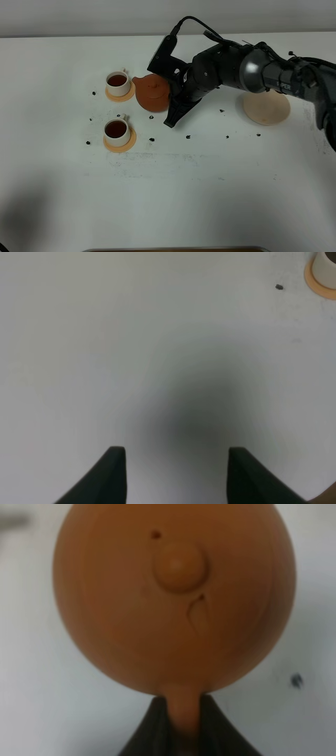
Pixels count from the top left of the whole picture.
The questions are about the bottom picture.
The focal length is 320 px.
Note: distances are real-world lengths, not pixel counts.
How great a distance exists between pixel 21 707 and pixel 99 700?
0.035 meters

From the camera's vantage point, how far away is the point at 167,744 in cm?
9.9

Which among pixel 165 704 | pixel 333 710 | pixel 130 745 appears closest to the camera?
pixel 130 745

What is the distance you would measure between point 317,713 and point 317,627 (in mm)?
49

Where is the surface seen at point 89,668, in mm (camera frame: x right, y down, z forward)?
(-38, 17, 154)

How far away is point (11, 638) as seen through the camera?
146mm

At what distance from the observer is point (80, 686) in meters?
0.154

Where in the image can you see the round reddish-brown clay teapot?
[173, 598]

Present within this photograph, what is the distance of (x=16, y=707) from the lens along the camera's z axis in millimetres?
145

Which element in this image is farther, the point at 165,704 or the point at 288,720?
the point at 288,720

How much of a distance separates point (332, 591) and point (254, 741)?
10.2 cm

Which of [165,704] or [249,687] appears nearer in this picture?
[165,704]

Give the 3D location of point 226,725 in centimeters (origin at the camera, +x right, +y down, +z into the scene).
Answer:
(1.8, 2.7, 9.3)

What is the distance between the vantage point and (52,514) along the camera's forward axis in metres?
0.155

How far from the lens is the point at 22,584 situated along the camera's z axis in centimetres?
14.9

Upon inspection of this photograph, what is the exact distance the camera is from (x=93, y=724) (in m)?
0.154

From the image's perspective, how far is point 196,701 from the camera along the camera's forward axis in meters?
0.107
